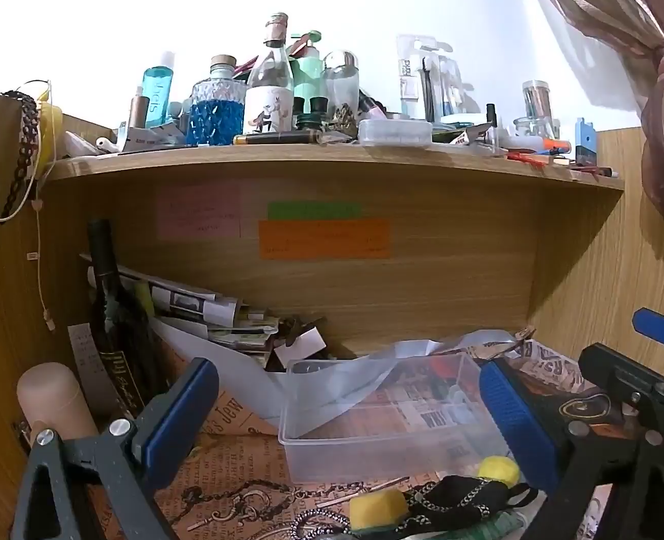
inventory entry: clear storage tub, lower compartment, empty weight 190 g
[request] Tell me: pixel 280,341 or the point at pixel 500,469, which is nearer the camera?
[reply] The point at pixel 500,469.
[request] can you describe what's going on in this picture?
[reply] it's a cluttered wooden shelf unit, with bottles and small odds and ends crowded along the top. below are a dark bottle, a pile of papers, a clear plastic container and some chains on printed brown paper. black and blue gripper jaws reach in from both sides.
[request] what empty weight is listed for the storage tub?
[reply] 190 g
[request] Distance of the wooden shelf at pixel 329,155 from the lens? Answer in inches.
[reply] 10.1 inches.
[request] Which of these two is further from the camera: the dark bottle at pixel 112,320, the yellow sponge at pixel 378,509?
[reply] The dark bottle.
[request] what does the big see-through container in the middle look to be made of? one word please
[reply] plastic
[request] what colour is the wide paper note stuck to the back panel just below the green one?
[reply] it's orange.
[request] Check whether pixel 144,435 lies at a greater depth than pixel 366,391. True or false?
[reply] False.
